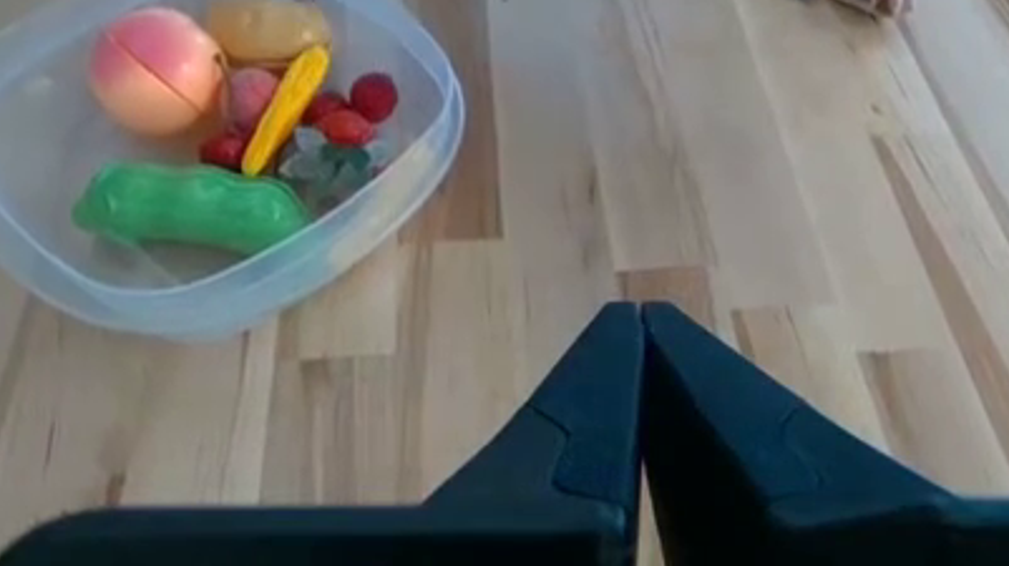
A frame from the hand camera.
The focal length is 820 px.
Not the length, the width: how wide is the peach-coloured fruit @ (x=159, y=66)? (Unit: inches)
Approximately 2.0in.
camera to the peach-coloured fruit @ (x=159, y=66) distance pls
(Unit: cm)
Approximately 31.5cm.
